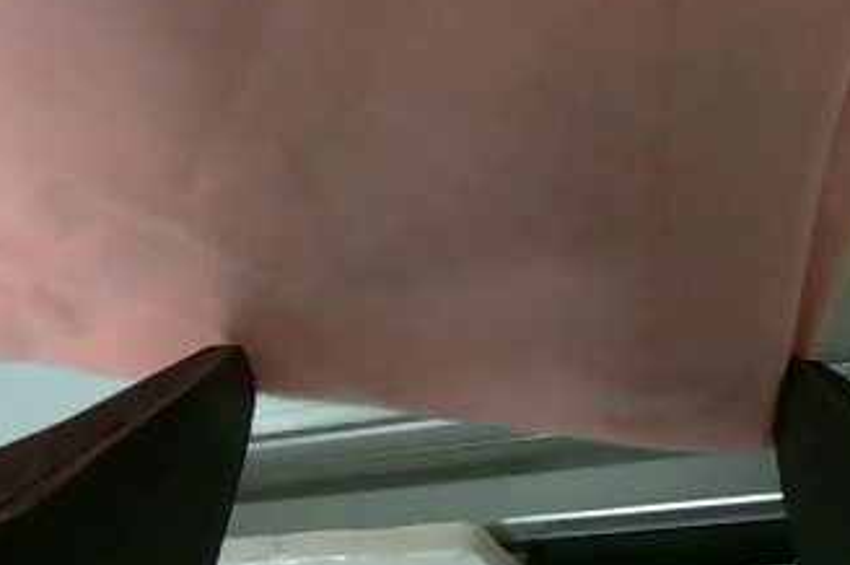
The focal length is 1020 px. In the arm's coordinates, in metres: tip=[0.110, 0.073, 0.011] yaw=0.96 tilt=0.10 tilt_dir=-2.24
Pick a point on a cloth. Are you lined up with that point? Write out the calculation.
Cloth: pixel (434, 22)
Where the gripper would land: (510, 381)
Offset right in the image ~ -0.006 m
Offset up in the image ~ 0.061 m
Image right, in the arm's axes = (cos(yaw), sin(yaw)) = (cos(0.96), sin(0.96)) = (0.574, 0.819)
Image up, in the arm's axes = (-sin(yaw), cos(yaw)) = (-0.819, 0.574)
Move = offset right * image right + offset up * image up = -0.006 * (0.574, 0.819) + 0.061 * (-0.819, 0.574) = (-0.053, 0.030) m
Target = tip + move = (0.110, 0.073) + (-0.053, 0.030) = (0.057, 0.103) m
Length of the move = sqrt((-0.053)**2 + 0.030**2) = 0.061 m
Lined up (within 0.02 m)? 0.061 >= 0.02, so no
